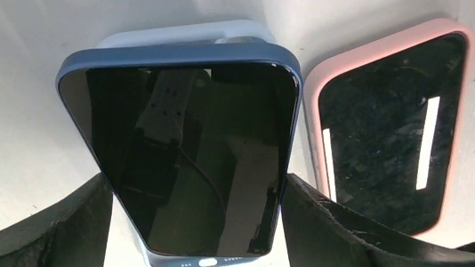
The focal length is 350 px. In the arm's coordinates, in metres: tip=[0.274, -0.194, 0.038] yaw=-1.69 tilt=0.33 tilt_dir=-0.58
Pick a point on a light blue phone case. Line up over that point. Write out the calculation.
Light blue phone case: at (181, 34)
Where the gripper would land: (198, 182)
Gap right in the image ≈ -0.002 m
Gap up in the image ≈ 0.056 m
Image right, in the arm's axes = (cos(yaw), sin(yaw)) = (cos(-1.69), sin(-1.69)) = (-0.119, -0.993)
Image up, in the arm's axes = (-sin(yaw), cos(yaw)) = (0.993, -0.119)
Move = gap right · image right + gap up · image up = -0.002 · (-0.119, -0.993) + 0.056 · (0.993, -0.119) = (0.056, -0.005) m
New position = tip + move = (0.274, -0.194) + (0.056, -0.005) = (0.330, -0.199) m
Distance to move = √(0.056² + (-0.005)²) = 0.056 m
Lined up to begin with (within 0.02 m)? 0.056 ≥ 0.02, so no
